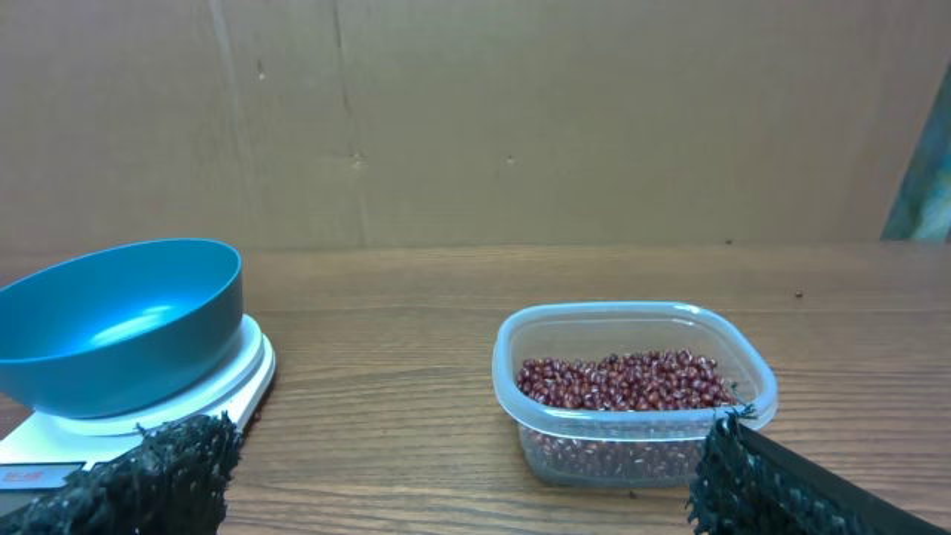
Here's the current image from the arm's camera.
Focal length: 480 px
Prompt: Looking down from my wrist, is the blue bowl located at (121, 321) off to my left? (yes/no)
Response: Yes

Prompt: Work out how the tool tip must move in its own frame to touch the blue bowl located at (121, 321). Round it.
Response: 12 in to the left, then 5 in down, then 11 in forward

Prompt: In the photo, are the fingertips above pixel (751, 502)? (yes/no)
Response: Yes

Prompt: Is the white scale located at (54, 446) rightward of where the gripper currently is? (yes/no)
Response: No

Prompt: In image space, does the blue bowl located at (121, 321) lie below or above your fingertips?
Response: Above

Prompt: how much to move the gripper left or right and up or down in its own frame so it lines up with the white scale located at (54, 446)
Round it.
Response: 11 in to the left, then 7 in down

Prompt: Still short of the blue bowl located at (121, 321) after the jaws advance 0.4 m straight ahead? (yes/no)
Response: No

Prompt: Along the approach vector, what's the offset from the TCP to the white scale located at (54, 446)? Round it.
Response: 6 in

